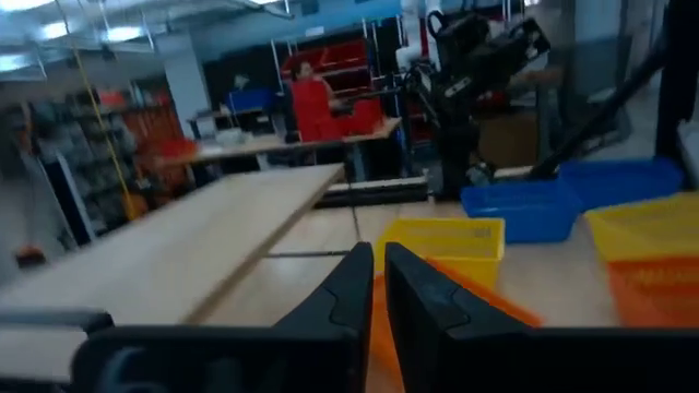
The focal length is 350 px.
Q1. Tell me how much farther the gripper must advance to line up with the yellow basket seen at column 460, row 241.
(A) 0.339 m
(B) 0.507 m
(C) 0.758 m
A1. (A) 0.339 m

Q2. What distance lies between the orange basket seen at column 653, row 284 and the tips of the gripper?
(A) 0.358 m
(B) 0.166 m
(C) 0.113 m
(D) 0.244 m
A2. (A) 0.358 m

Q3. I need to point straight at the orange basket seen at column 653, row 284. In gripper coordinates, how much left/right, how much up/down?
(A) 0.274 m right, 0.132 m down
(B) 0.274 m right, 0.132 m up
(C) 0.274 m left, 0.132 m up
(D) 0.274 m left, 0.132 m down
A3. (A) 0.274 m right, 0.132 m down

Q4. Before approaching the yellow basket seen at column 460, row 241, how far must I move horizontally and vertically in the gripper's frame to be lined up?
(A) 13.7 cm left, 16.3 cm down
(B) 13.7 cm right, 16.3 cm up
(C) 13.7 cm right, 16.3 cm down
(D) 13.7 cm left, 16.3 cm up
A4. (C) 13.7 cm right, 16.3 cm down

